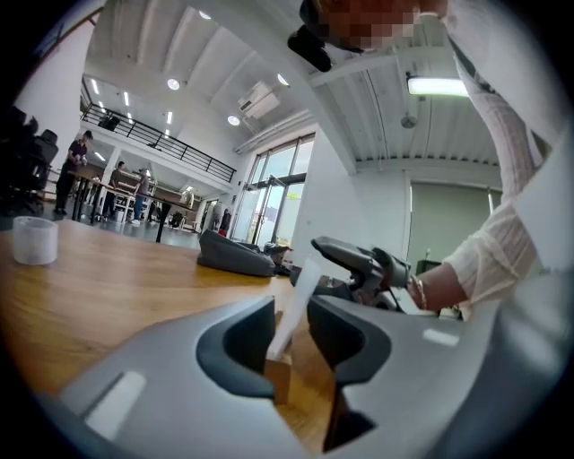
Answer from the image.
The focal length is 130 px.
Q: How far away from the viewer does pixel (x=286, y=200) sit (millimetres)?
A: The camera is 4070 mm from pixel (x=286, y=200).
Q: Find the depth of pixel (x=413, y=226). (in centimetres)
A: Around 197.9 cm.
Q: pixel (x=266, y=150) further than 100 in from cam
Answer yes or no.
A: Yes
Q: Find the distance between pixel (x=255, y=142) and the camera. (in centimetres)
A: Estimated at 516.9 cm.
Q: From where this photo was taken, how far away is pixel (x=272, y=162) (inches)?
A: Roughly 199.6 in.
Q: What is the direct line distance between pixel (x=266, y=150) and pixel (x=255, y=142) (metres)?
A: 0.617 m or so.
